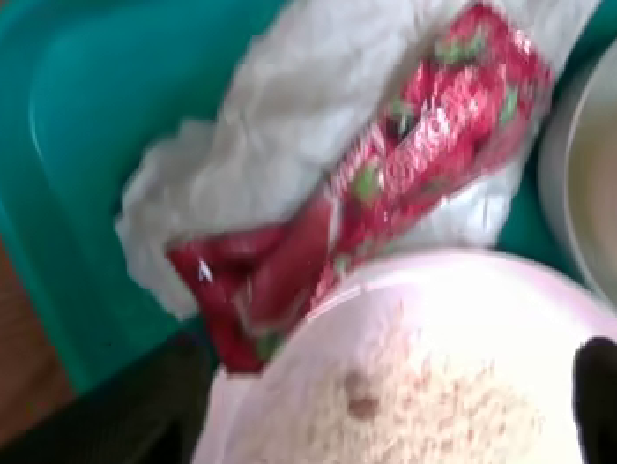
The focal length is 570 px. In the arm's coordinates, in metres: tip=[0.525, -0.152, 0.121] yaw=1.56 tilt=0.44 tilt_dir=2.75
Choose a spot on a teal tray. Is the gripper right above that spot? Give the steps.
Teal tray: at (104, 55)
Spot straight below the gripper: (346, 260)
Error right in the image ≈ -0.080 m
Error up in the image ≈ 0.063 m
Image right, in the arm's axes = (cos(yaw), sin(yaw)) = (cos(1.56), sin(1.56)) = (0.011, 1.000)
Image up, in the arm's axes = (-sin(yaw), cos(yaw)) = (-1.000, 0.011)
Move = error right * image right + error up * image up = -0.080 * (0.011, 1.000) + 0.063 * (-1.000, 0.011) = (-0.064, -0.079) m
New position = tip + move = (0.525, -0.152) + (-0.064, -0.079) = (0.461, -0.231) m
Distance to move = sqrt((-0.064)^2 + (-0.079)^2) = 0.102 m
Lined up (within 0.02 m)? 0.102 >= 0.02, so no
